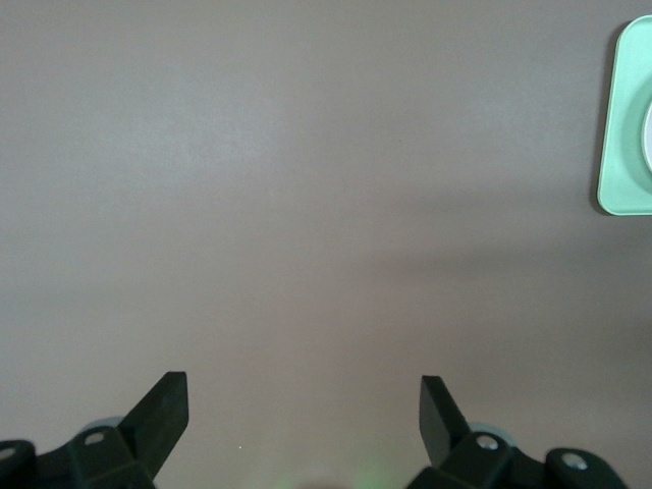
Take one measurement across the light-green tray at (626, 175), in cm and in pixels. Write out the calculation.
Physical span ≈ 25.4 cm
Edge pixels: (625, 29), (625, 214)
Span in the image = 214 − 29 = 185 px
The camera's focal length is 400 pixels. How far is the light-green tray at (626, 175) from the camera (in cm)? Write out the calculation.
Depth = focal length × physical span / span in the image = 400 × 25.4 / 185 = 54.9 cm
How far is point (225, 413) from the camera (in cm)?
64.9
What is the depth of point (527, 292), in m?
0.608
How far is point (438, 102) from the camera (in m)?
0.554
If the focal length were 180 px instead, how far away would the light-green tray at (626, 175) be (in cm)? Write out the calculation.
Depth = focal length × physical span / span in the image = 180 × 25.4 / 185 = 24.7 cm
